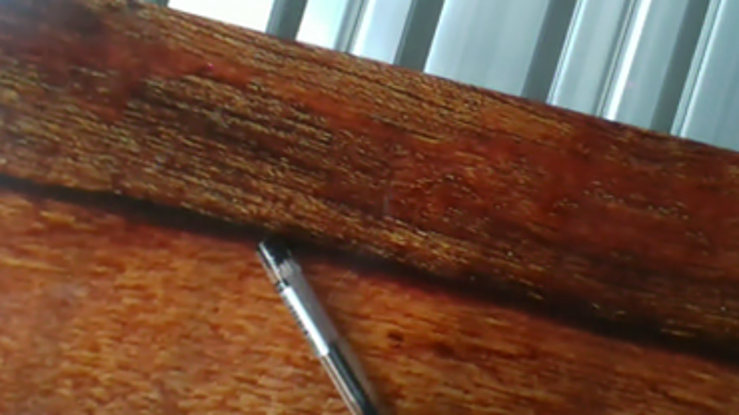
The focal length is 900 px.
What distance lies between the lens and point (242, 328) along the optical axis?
270 millimetres

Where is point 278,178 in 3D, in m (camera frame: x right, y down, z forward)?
(-0.027, -0.009, 0.270)

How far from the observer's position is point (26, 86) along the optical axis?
0.274m

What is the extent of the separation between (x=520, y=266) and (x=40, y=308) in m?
0.142

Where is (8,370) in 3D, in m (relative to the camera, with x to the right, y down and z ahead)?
(-0.106, 0.048, 0.274)

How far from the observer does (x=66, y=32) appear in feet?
0.898

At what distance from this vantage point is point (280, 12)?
272 millimetres

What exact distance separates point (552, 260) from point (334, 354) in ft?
0.229

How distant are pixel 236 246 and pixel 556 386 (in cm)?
10.3

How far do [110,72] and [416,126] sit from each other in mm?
92

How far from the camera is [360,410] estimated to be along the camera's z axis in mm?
263

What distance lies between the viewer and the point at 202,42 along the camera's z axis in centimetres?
27.2

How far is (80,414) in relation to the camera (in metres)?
0.272

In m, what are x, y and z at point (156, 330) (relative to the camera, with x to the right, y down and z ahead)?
(-0.063, 0.036, 0.271)

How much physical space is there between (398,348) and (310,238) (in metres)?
0.042

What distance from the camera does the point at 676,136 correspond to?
0.868 ft

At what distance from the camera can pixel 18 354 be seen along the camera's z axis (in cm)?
27.3

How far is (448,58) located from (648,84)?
6.0cm
